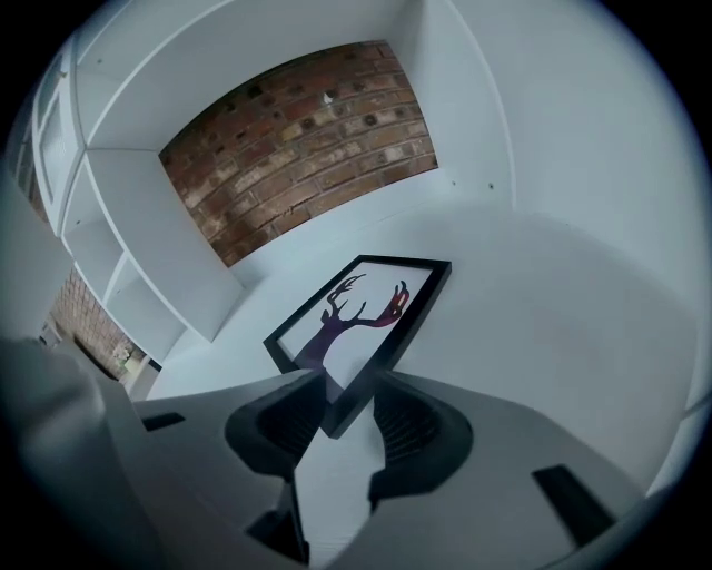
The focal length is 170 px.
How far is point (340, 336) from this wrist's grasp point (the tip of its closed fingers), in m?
0.06

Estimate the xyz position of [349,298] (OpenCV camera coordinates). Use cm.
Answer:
(-0.4, 1.4, 20.9)

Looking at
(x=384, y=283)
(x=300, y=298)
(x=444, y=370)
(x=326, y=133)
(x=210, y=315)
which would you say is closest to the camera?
(x=444, y=370)

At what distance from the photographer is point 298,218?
0.49m

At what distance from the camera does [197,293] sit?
0.974ft

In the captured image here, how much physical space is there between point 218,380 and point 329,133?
624mm

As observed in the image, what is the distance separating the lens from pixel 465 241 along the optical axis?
21.9cm

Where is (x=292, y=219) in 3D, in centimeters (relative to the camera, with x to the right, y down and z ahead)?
(-18.9, -21.0, 48.6)

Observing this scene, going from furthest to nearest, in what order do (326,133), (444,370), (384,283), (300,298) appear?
1. (326,133)
2. (300,298)
3. (384,283)
4. (444,370)

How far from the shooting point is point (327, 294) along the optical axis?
0.24 meters

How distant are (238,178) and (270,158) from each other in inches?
4.44

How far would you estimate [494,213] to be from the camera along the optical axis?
24.7cm

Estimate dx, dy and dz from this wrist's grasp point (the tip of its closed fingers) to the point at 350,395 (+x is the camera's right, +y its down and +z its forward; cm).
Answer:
(0.6, 2.8, 0.7)

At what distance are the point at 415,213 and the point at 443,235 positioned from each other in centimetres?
16.0

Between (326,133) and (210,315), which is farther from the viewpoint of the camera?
(326,133)

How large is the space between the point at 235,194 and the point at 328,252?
353mm

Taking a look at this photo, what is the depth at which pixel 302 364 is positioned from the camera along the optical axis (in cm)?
15.5

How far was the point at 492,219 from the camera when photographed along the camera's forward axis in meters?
0.23

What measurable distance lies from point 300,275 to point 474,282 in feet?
1.03

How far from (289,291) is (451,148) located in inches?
20.60

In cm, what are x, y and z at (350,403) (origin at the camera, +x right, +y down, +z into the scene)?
(-0.1, 8.7, 11.1)

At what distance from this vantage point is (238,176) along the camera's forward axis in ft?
1.26

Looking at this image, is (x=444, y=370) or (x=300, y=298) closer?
(x=444, y=370)

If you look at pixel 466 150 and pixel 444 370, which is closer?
pixel 444 370

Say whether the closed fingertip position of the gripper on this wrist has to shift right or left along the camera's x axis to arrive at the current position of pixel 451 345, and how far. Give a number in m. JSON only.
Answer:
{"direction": "right", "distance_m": 0.087}

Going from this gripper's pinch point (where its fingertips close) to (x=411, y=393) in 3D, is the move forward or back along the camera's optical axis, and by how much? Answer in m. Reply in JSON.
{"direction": "back", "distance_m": 0.038}

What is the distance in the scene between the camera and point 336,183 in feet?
1.50
